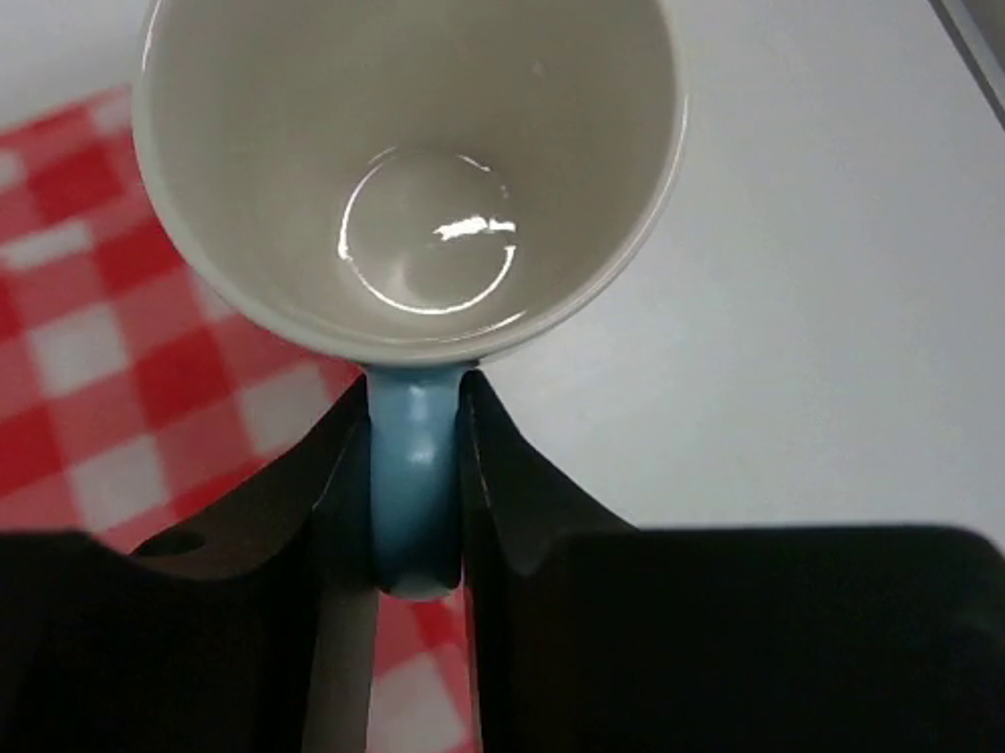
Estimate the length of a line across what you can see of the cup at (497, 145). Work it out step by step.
Real size ≈ 7.4 cm
Edge pixels: (235, 304), (672, 39)
Size in pixels = √((672 − 235)² + (304 − 39)²) = 511 px
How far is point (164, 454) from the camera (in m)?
0.286
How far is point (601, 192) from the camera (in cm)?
13.8
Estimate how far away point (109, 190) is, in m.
0.315
